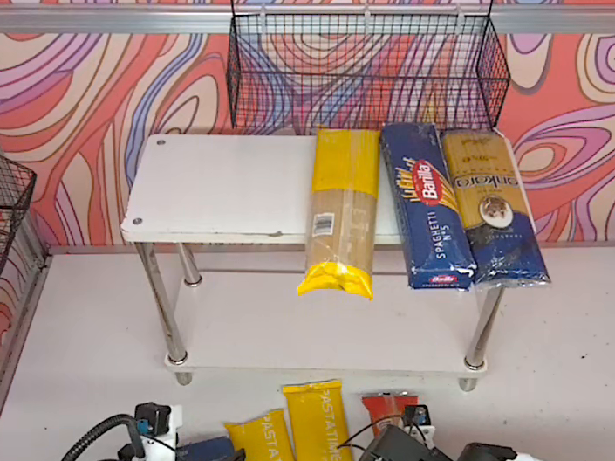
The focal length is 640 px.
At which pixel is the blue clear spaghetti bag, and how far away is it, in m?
(506, 251), 0.706 m
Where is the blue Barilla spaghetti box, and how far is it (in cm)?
(440, 255), 69.0 cm
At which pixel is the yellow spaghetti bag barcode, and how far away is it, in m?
(341, 248), 0.709 m
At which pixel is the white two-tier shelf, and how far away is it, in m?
(227, 299), 1.108 m
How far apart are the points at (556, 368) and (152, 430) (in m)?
0.696
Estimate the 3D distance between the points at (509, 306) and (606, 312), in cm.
17.2
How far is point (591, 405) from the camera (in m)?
1.020
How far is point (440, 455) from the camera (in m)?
0.672
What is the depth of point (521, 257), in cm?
71.2
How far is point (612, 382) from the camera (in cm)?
104.9
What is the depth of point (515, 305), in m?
1.161
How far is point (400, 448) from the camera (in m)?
0.664
